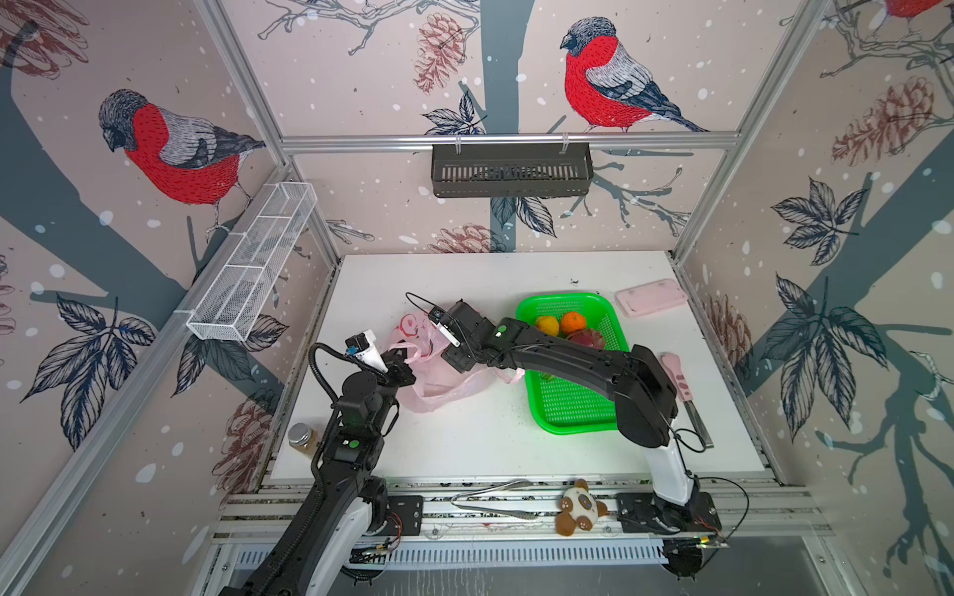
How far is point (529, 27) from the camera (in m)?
0.81
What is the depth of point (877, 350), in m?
0.62
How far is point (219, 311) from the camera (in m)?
0.71
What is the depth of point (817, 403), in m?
0.74
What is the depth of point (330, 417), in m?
0.61
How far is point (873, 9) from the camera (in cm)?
63.0
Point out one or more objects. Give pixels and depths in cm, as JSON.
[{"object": "brown white plush toy", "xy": [579, 508], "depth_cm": 73.1}, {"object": "metal tongs", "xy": [508, 484], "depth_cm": 78.0}, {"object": "white wire mesh shelf", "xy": [244, 274], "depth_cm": 77.6}]
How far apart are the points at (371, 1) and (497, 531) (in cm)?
113.3
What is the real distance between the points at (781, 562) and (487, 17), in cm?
127.0
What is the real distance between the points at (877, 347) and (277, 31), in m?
1.32
